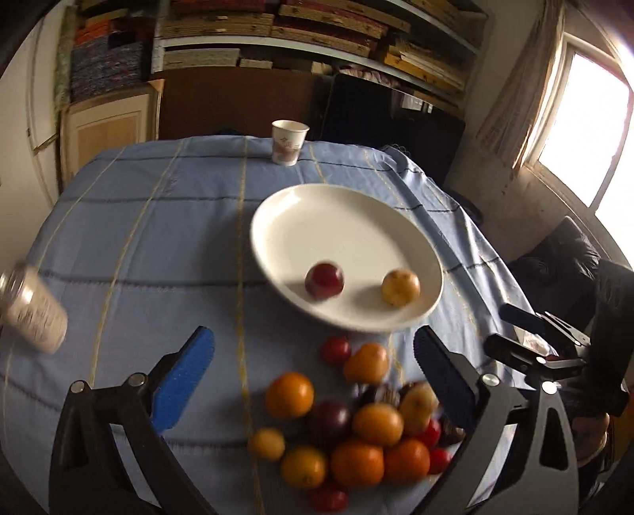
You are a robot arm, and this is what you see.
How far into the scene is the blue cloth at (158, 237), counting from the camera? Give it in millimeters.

About 271 mm from the camera.

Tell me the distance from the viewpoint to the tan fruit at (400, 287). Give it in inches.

It's roughly 10.1 in from the lens.

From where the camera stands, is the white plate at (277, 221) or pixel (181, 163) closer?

Closer: the white plate at (277, 221)

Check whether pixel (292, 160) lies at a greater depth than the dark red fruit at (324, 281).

yes

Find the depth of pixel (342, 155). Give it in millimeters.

About 568 mm.

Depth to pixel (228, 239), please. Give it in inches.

Depth: 11.7 in.

